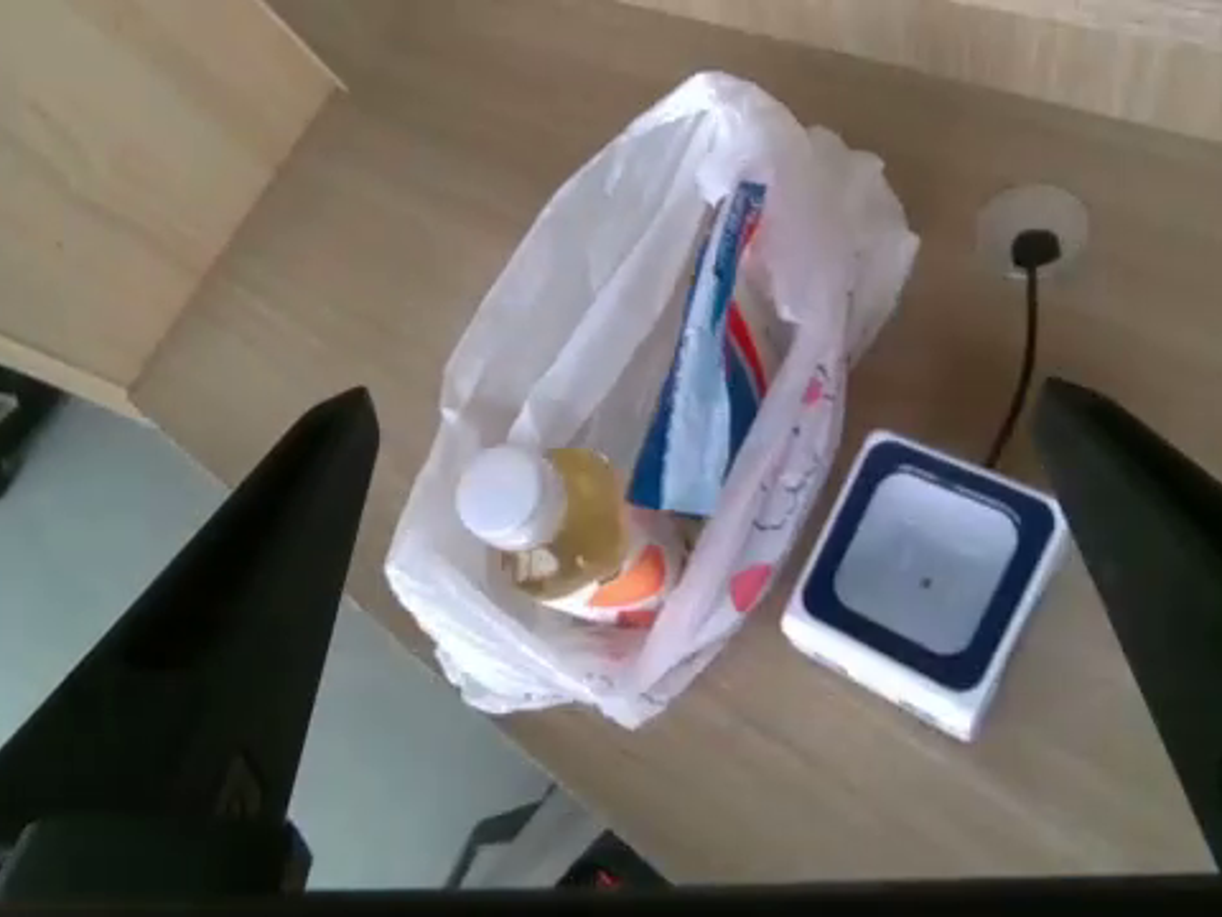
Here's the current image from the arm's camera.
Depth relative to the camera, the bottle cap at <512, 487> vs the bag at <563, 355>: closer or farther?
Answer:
closer
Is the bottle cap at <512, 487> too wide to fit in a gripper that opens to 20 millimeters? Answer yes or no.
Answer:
yes
